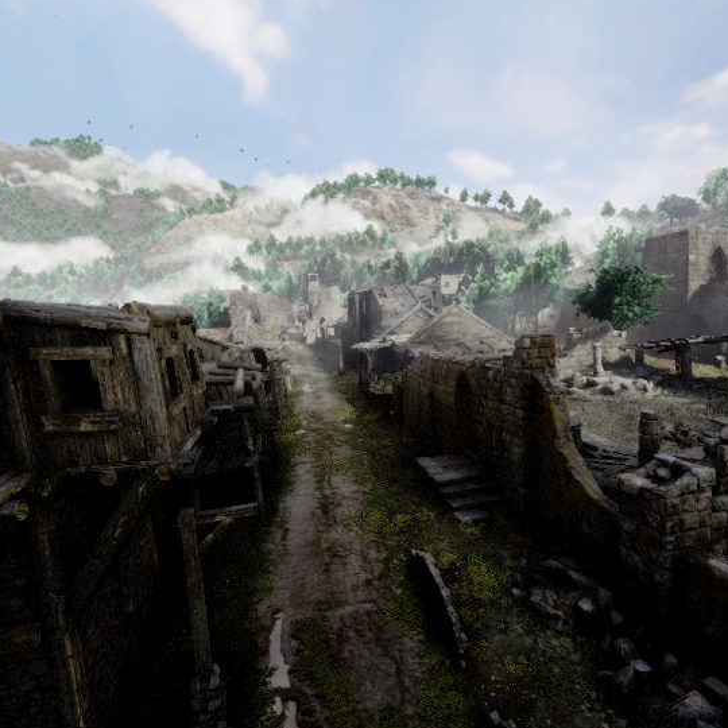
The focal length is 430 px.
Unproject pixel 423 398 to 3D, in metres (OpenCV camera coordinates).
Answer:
(3.38, 1.97, 24.70)

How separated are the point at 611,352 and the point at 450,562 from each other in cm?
2611

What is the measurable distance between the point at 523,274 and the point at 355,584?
39.2 meters

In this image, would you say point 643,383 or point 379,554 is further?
point 643,383

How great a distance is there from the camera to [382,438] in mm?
26710

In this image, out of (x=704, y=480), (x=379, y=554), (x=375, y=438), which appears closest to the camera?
(x=704, y=480)

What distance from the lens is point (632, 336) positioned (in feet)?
136

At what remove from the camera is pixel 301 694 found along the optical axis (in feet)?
31.4

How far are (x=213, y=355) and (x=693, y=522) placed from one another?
22278 millimetres

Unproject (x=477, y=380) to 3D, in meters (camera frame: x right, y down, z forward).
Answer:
(4.93, 0.74, 18.89)

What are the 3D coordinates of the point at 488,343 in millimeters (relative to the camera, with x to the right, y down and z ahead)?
(9940, -1658, 34791)

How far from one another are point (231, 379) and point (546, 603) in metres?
14.4

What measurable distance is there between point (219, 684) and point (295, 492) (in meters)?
10.2

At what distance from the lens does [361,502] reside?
58.7 ft

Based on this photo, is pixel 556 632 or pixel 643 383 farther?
pixel 643 383

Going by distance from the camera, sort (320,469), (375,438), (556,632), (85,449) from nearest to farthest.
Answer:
(85,449) < (556,632) < (320,469) < (375,438)

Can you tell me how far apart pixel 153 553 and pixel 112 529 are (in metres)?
5.78

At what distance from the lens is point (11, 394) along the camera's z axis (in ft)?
23.9

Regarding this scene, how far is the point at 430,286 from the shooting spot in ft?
189

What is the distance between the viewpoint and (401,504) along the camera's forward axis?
58.6 feet

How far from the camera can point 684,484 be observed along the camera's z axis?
10043 mm

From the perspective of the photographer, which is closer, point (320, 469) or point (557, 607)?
point (557, 607)

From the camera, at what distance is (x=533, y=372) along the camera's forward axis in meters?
15.2
